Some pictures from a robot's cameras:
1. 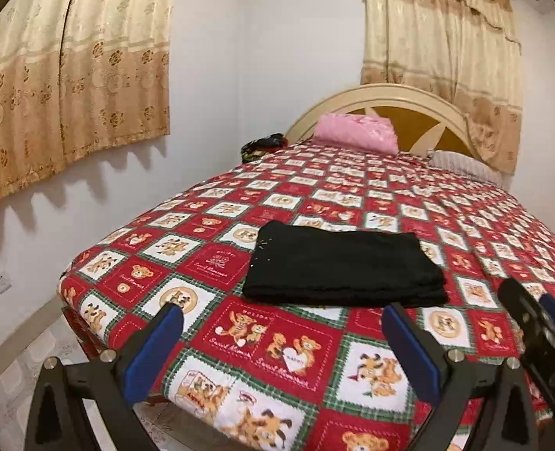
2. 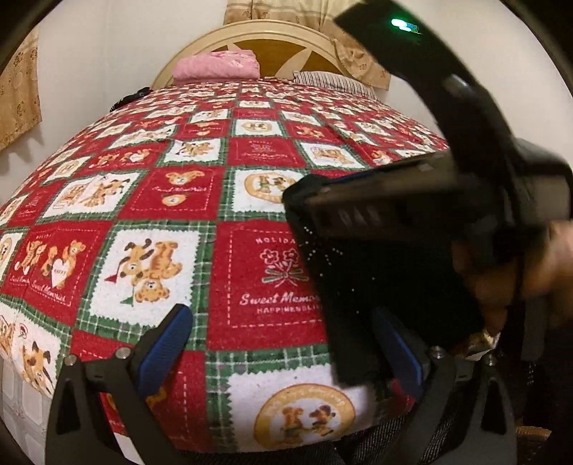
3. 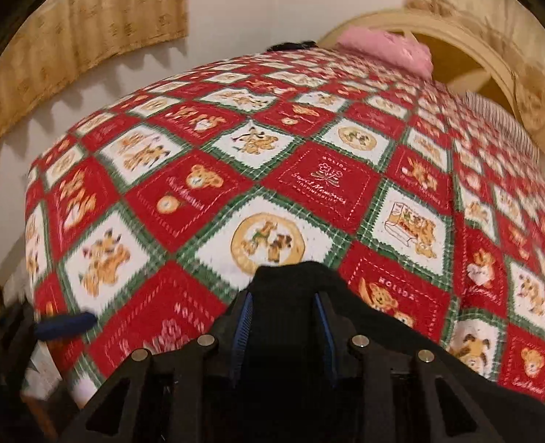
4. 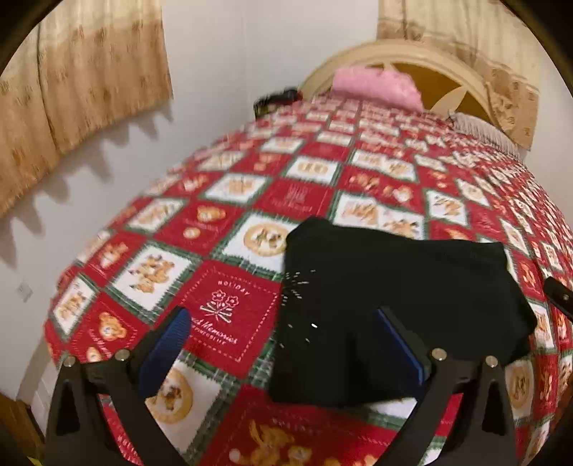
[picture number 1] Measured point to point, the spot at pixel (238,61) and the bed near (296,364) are 7.6 feet apart.
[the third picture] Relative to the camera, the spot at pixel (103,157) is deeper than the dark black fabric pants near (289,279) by 0.3 feet.
